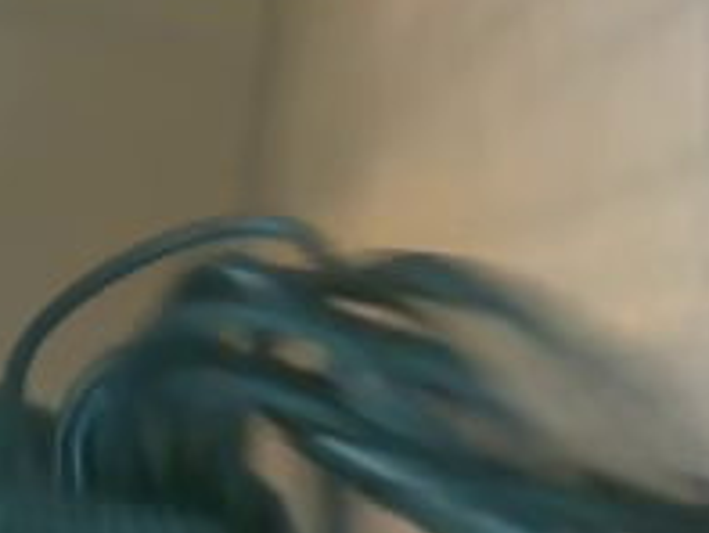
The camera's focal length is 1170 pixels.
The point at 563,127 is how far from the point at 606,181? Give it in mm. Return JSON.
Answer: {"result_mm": 40}
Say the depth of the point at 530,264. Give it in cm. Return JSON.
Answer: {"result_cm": 45.6}
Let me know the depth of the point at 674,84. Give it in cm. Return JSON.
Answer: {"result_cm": 37.4}
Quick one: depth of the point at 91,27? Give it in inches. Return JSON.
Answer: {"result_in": 36.0}
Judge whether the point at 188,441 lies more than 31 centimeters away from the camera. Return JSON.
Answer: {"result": false}
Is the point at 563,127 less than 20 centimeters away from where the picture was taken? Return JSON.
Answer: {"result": false}
